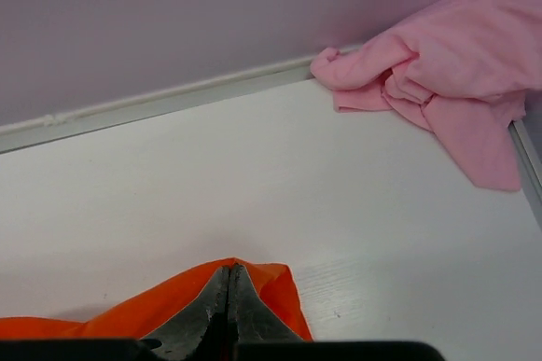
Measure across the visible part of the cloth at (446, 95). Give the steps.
True size ≈ 19.6 cm
Endpoints: (334, 95), (524, 95)
Size in the image = 524 - 334 = 190 px
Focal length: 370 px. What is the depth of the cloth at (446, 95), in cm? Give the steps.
Distance from the camera = focal length * true size / size in the image = 370 * 19.6 / 190 = 38.2 cm
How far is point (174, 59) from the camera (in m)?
0.393
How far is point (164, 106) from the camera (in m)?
0.431
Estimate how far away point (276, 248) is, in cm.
37.8
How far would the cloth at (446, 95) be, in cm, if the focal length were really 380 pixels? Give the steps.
Distance from the camera = focal length * true size / size in the image = 380 * 19.6 / 190 = 39.2 cm
